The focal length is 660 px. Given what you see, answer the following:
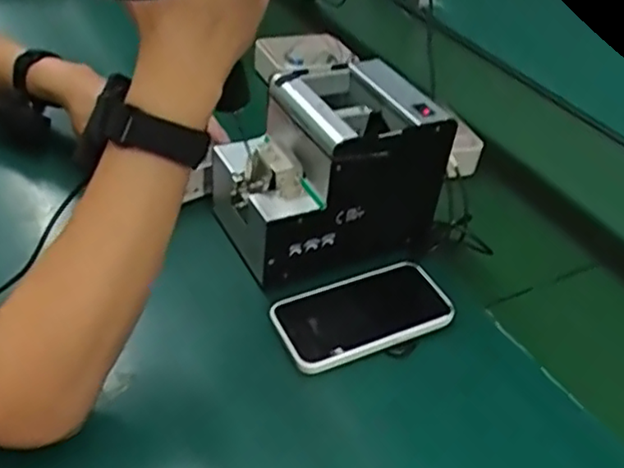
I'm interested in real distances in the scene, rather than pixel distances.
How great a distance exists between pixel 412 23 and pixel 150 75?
3.093 feet

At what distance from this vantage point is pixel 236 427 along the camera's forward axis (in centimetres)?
63.7

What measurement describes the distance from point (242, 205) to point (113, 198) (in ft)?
0.594

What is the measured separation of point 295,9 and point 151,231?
0.915 metres

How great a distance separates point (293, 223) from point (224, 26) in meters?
0.191

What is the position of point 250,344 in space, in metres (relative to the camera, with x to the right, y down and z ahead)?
(-0.057, 0.104, 0.618)

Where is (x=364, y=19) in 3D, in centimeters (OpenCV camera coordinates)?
(9.8, -40.2, 123.1)

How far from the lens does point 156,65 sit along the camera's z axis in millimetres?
395

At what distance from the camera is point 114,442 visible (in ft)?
1.953

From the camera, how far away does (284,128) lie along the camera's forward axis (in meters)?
0.611

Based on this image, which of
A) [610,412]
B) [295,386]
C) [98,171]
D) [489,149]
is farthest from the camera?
[489,149]

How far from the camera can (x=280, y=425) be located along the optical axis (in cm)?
65.0

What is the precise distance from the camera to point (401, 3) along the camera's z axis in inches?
48.98

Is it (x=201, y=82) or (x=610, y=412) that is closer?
(x=201, y=82)

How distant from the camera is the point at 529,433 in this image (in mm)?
591

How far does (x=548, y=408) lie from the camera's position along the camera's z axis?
0.574 meters

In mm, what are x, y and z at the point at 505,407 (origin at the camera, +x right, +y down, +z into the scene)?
(177, 159, 601)

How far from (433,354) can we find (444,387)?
0.034 meters

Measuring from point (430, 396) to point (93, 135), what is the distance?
0.401 metres

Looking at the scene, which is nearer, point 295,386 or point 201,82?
point 201,82

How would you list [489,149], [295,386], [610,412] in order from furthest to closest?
[489,149]
[295,386]
[610,412]

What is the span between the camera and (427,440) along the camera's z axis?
0.645 meters
